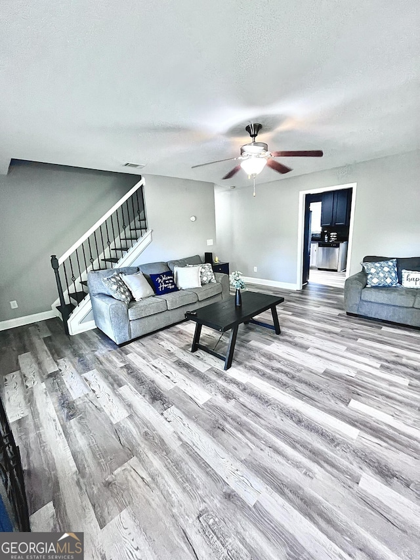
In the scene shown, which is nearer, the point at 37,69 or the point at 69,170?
the point at 37,69

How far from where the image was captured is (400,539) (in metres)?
1.14

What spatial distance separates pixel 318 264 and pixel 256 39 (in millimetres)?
7029

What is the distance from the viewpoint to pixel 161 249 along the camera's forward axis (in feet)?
14.9

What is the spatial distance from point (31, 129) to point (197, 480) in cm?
318

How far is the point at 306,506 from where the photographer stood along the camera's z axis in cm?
130

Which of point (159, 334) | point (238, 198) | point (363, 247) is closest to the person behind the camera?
point (159, 334)

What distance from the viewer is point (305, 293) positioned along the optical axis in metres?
5.12

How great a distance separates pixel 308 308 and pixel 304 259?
5.62 ft

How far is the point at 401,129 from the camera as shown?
2.65m

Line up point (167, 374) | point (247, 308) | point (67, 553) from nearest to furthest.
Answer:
point (67, 553) < point (167, 374) < point (247, 308)

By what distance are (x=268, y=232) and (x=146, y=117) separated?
4099 mm

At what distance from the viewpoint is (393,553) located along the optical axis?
42.9 inches

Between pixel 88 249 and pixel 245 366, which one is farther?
pixel 88 249

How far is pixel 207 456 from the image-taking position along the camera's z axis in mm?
1595

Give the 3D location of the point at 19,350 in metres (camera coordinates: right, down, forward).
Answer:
(-2.55, 0.95, 3.15)

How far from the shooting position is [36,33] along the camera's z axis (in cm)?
120

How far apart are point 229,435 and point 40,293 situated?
416 cm

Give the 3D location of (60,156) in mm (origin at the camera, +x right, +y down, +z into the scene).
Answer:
(-1964, -1623, 3098)

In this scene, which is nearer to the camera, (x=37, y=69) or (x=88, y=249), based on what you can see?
(x=37, y=69)

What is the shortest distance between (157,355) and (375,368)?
239 centimetres

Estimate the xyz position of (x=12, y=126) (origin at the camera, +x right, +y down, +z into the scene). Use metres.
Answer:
(-1.79, -1.39, 2.13)

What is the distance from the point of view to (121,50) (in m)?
1.34
